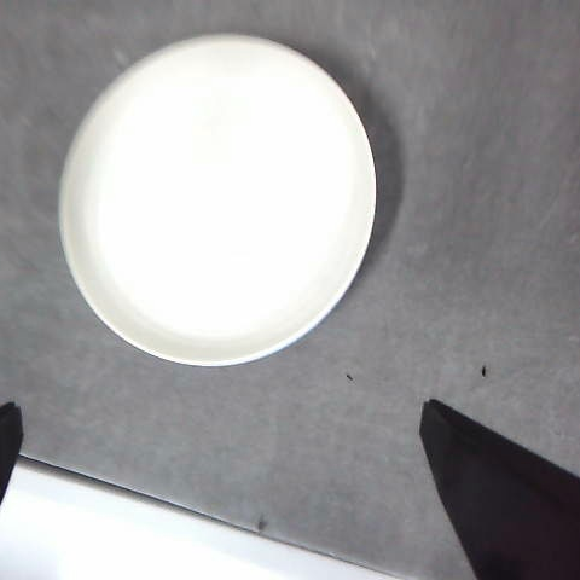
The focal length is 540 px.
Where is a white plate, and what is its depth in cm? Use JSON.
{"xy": [218, 199], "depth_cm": 36.3}
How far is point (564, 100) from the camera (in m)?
0.308
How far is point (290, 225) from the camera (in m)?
0.348
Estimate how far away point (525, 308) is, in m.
0.309
